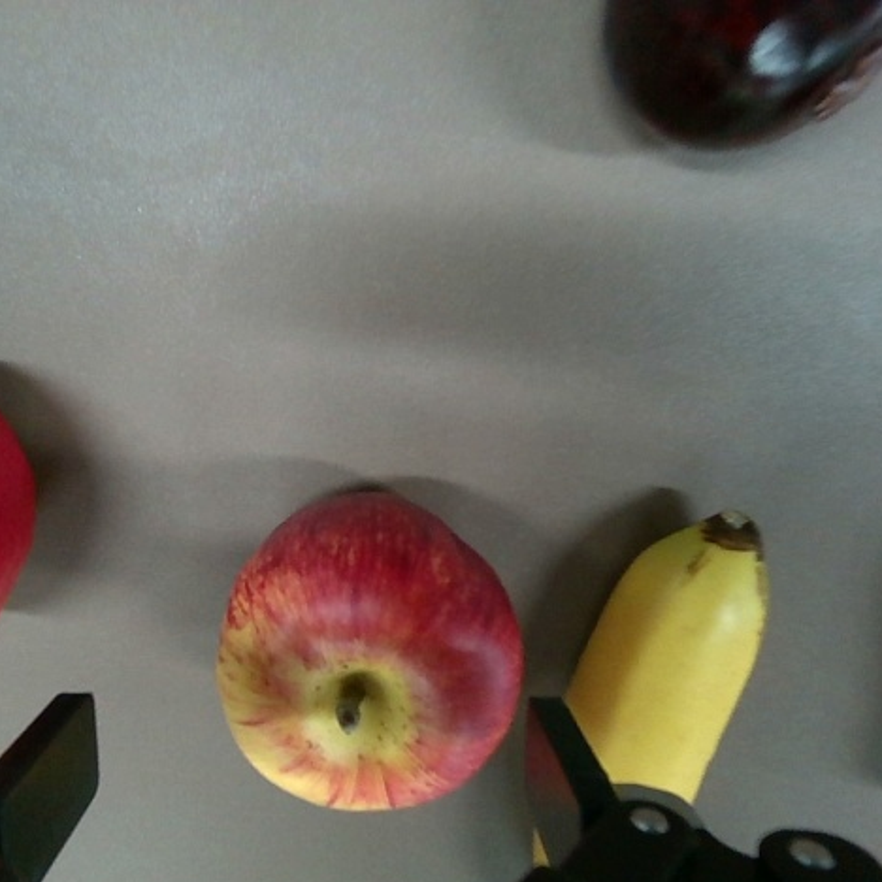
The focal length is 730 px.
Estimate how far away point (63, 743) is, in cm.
13.5
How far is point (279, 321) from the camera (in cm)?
19.8
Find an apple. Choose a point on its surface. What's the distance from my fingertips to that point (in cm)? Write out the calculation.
Where the fingertips would meet: pixel (310, 736), depth ≈ 16.4 cm
Apple: pixel (370, 651), depth ≈ 15.5 cm
Ahead = object depth - fingertip depth = 15.5 - 16.4 = -0.9 cm
Right of the fingertips ≈ 1.3 cm
Down from the fingertips ≈ -2.2 cm
Straight-line distance = √(ahead² + right² + down²) = √((-0.9)² + 1.3² + (-2.2)²) = 2.7 cm
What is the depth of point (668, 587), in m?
0.19
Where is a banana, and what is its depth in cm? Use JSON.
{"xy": [673, 651], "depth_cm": 18.4}
